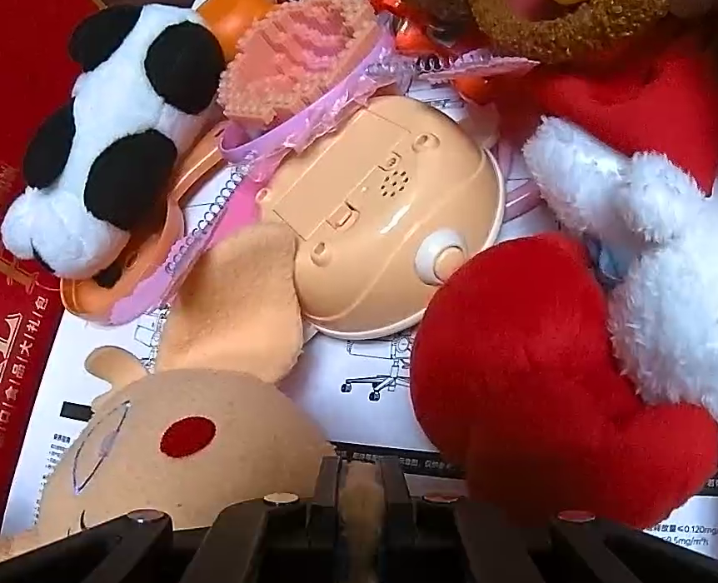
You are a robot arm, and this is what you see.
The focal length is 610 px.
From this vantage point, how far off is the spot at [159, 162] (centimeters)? The range from the camera to the spot at [159, 162] is 31.4 cm.
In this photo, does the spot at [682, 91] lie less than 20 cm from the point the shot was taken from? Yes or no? Yes
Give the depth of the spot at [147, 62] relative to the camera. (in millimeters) Seen from the camera, the spot at [147, 62] lies at a depth of 296 mm.
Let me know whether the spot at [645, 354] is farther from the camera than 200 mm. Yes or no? No
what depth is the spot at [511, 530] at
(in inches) The estimated depth of the spot at [511, 530] from the camera is 3.3 in.
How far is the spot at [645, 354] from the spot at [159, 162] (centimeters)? The spot at [645, 354] and the spot at [159, 162] sit about 25.6 cm from each other.
